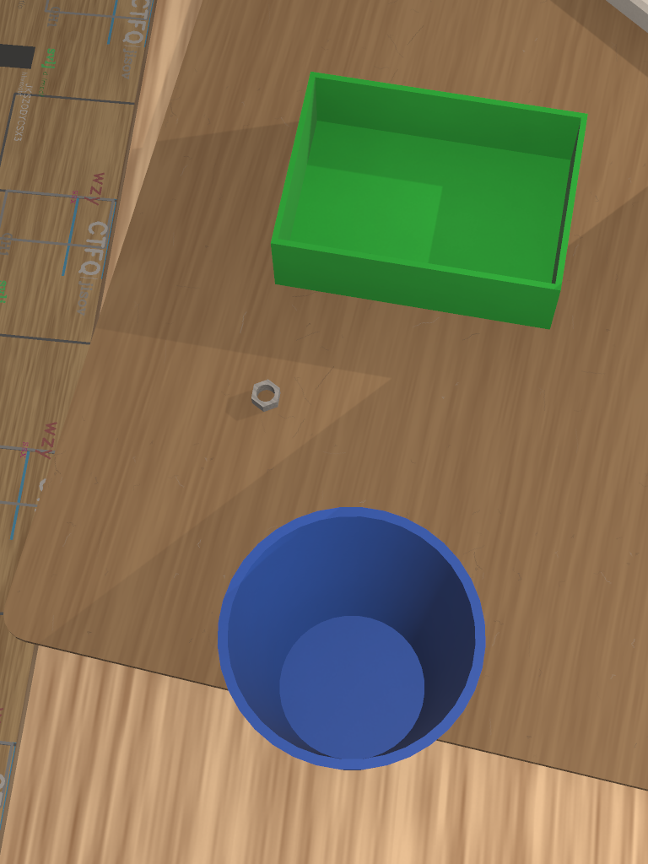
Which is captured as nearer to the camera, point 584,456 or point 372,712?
point 372,712

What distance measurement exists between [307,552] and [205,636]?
0.071 meters

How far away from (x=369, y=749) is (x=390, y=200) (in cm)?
21.0

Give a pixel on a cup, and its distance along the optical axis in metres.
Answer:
(351, 638), 0.523 metres

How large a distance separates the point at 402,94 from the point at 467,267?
0.069m

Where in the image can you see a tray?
[429, 200]

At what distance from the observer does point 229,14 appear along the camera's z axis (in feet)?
2.042

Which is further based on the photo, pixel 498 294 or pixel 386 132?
pixel 386 132

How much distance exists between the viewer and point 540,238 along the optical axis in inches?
22.78

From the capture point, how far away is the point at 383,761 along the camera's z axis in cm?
43.4

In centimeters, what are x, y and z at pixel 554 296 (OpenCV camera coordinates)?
(8.2, -4.8, 54.3)

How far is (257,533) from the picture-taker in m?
0.541

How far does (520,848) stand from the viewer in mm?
503

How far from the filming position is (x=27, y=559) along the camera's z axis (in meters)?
0.540

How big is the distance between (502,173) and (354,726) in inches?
8.72

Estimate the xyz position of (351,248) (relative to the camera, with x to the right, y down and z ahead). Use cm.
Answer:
(1.0, -7.0, 57.9)

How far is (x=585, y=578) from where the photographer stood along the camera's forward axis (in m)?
0.533

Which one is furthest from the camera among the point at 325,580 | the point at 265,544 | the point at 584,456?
the point at 584,456

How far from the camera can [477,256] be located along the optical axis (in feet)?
1.891
